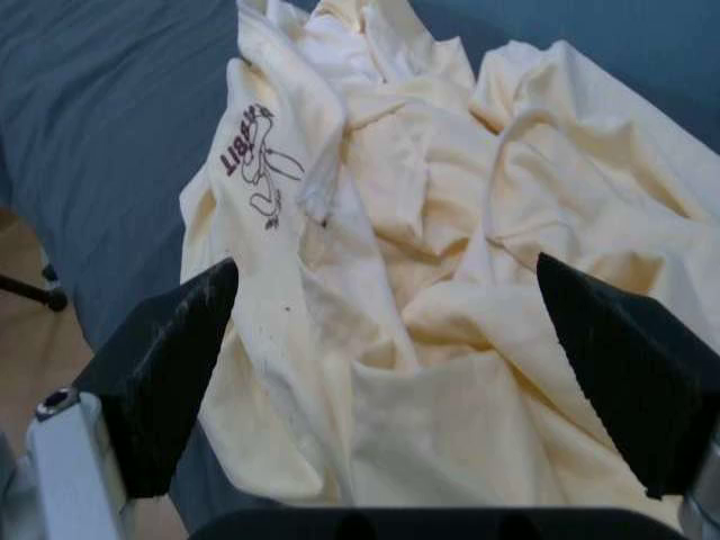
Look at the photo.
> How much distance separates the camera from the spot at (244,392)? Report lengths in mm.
About 231 mm.
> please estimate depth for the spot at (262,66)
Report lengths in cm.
It's roughly 33.7 cm from the lens.
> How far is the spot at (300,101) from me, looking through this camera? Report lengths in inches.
About 11.6 in.
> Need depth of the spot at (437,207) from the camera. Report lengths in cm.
The spot at (437,207) sits about 25.5 cm away.
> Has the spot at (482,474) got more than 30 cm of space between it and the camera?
No.
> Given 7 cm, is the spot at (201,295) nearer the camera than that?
No.
